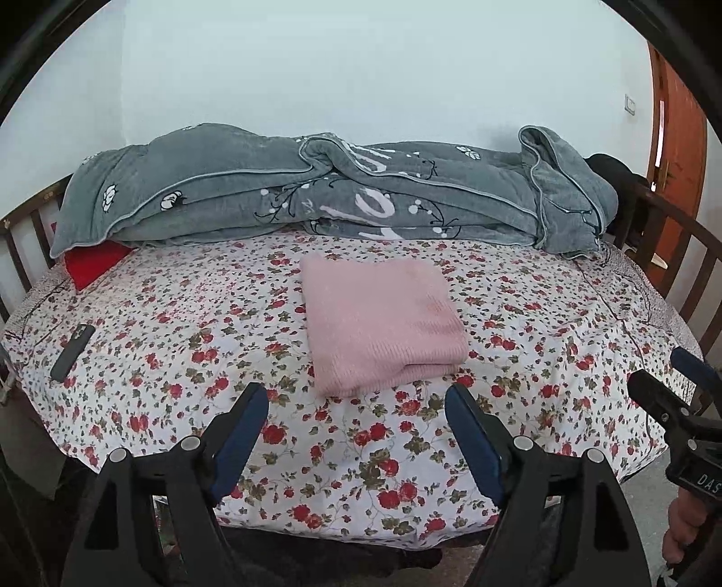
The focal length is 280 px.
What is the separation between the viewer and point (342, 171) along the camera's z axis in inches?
24.31

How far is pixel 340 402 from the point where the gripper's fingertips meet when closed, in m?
0.186

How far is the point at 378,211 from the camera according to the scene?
24.37 inches

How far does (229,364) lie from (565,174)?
0.898 m

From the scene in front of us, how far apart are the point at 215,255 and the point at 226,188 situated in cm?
16.3

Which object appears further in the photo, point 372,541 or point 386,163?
point 386,163

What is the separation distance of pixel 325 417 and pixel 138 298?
48.7 centimetres

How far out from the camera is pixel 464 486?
244 mm

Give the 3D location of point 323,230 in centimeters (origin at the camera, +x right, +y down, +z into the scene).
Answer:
(-8.2, -20.1, 65.6)

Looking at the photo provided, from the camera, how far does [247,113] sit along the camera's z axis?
72.7 cm

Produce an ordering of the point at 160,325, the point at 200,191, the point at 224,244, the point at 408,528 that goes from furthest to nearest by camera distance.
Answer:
1. the point at 224,244
2. the point at 200,191
3. the point at 160,325
4. the point at 408,528

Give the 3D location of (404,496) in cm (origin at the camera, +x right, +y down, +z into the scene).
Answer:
(5.0, 19.0, 24.1)

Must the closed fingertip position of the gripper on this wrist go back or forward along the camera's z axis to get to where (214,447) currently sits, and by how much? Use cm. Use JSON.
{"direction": "back", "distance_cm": 5.9}

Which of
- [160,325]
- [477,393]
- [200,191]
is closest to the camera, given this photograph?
[477,393]

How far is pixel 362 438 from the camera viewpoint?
0.273 m

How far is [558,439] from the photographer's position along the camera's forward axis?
0.258 meters

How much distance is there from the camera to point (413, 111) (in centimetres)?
73.8

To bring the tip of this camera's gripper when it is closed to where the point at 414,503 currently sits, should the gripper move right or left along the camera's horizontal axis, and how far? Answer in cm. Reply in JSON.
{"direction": "right", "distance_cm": 6.1}

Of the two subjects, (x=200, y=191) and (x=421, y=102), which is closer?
(x=200, y=191)

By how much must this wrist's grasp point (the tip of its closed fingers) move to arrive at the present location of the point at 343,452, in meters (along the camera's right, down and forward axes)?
(-0.014, 0.111, 0.135)

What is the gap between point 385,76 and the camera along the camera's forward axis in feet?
2.174

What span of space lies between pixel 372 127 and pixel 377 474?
947 mm

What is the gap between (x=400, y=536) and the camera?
215 mm

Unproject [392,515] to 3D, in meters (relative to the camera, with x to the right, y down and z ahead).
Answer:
(0.037, 0.208, 0.229)

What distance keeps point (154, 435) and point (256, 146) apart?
680 millimetres

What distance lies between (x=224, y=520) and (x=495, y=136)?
3.993 ft
